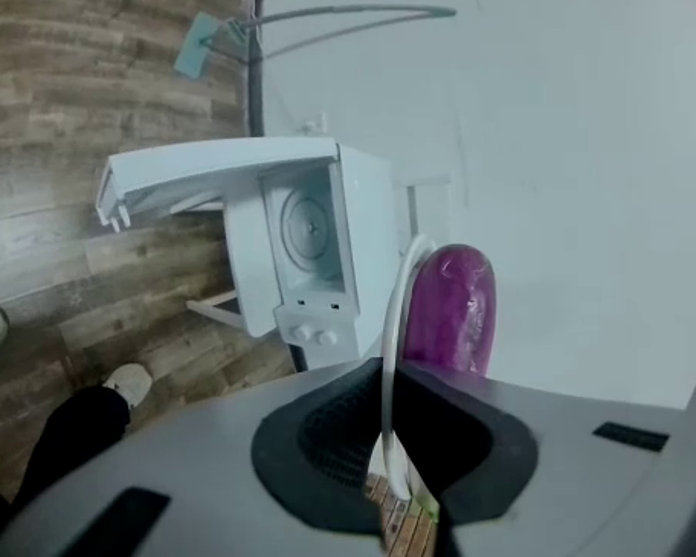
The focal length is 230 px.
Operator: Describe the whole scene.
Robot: A white microwave with its door open stands near a pale wall, above a wood-look floor. A shiny purple eggplant sits beside a thin white rim near the dark gripper fingers. A person's shoe and dark trouser leg are visible on one side.
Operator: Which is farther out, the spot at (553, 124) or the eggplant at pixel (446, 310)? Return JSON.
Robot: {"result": "spot at (553, 124)"}
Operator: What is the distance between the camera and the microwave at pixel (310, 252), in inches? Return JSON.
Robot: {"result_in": 25.7}
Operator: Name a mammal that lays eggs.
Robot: The platypus.
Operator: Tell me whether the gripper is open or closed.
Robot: The gripper is closed around a thin object.
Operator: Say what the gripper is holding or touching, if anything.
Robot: It is holding a thin white object with a curved rim, which looks like a plate seen edge-on.
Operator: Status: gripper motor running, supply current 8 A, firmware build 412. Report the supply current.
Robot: The supply current is 8 A.
